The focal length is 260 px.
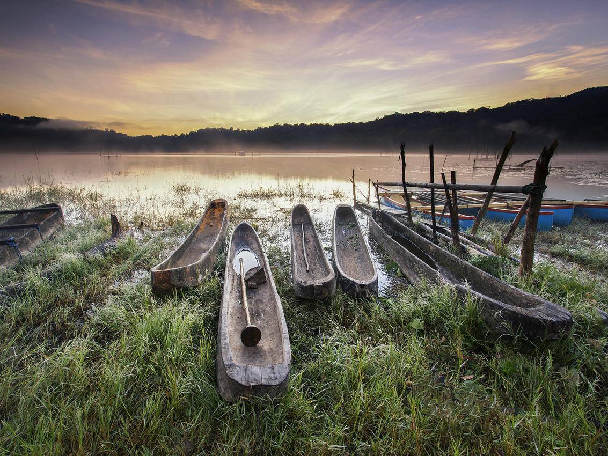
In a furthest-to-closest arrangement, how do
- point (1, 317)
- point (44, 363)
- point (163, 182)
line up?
point (163, 182) > point (1, 317) > point (44, 363)

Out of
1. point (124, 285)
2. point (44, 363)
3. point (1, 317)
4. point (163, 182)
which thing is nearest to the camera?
point (44, 363)

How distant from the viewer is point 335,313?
12.3ft

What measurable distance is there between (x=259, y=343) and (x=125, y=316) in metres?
1.88

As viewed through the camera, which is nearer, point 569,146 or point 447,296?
point 447,296

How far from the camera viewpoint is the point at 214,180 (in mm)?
17854

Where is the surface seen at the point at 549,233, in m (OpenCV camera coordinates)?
(6.60, 0.16, 6.98)

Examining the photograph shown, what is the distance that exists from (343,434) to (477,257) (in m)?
3.80

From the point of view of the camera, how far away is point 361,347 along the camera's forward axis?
2.98m

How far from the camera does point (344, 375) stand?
2578 mm

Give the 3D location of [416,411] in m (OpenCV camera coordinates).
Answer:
(0.98, 1.60, 2.24)

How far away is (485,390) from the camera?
8.04ft

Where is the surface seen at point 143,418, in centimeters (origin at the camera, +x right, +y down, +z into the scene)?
(-133, 158, 208)

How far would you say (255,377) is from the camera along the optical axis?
217cm

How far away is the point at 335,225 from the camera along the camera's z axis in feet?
22.7

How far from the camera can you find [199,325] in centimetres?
328

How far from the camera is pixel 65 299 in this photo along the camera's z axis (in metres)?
3.81

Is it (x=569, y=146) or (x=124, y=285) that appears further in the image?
(x=569, y=146)

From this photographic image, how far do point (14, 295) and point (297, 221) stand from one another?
549 cm

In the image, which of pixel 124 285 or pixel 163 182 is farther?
pixel 163 182

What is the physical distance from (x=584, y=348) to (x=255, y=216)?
325 inches

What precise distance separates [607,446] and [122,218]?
430 inches

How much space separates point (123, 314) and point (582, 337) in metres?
5.57
